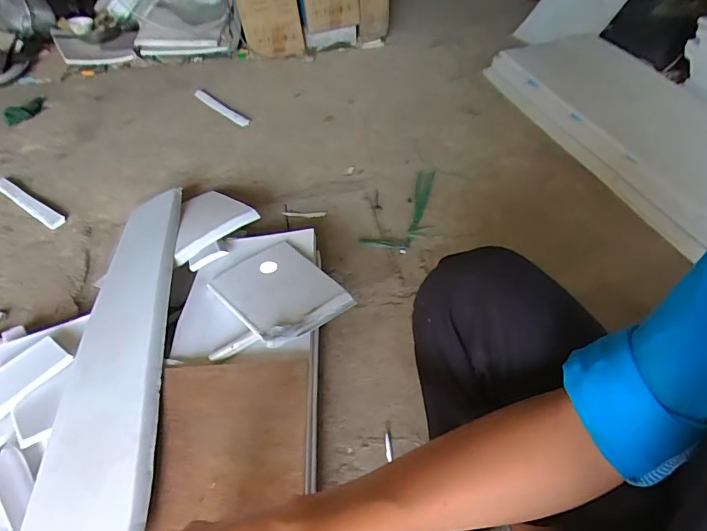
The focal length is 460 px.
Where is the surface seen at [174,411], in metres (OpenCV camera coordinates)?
(-0.244, 0.199, 0.625)

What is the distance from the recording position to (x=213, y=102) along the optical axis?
1407 millimetres

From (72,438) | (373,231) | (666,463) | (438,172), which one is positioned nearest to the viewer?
(666,463)

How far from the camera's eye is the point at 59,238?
102.6 cm

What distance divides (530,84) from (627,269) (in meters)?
0.732

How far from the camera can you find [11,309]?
0.877 metres

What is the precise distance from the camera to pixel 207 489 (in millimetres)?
551

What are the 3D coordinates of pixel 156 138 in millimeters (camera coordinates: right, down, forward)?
(-552, -355, 1307)

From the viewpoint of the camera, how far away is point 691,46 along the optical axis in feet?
4.295

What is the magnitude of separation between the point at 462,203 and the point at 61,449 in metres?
0.889

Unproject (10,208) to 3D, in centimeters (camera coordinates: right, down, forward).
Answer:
(-81.9, -13.6, 111.8)

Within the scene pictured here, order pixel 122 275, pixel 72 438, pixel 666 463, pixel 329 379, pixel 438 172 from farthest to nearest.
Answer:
pixel 438 172 → pixel 122 275 → pixel 329 379 → pixel 72 438 → pixel 666 463

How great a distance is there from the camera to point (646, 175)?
3.683 feet

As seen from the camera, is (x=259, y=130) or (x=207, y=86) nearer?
(x=259, y=130)

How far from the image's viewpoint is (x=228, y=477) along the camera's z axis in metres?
0.561

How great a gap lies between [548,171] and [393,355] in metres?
0.660

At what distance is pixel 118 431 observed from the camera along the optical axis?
599mm

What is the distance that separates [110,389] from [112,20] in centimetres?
155.8

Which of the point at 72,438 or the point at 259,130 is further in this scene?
the point at 259,130

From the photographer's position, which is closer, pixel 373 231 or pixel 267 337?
pixel 267 337

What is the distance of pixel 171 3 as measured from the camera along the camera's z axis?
160.9cm

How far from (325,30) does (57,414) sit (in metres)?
1.493

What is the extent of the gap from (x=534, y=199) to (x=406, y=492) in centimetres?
95.7
